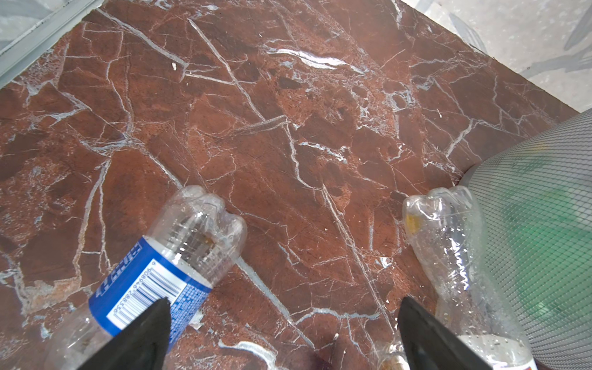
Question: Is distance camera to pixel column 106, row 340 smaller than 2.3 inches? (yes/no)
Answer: no

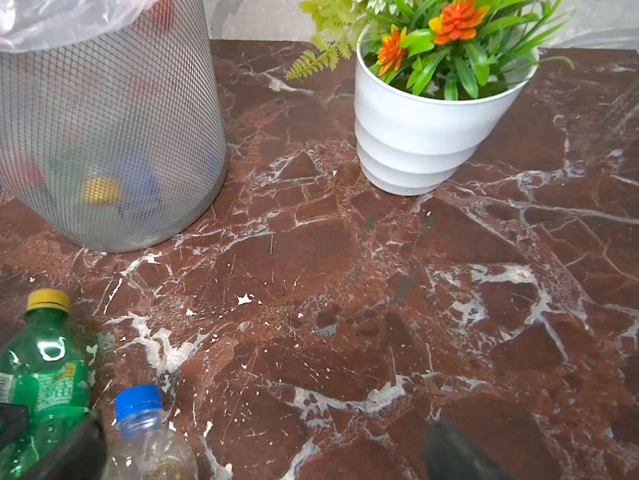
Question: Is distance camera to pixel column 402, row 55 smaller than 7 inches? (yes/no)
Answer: no

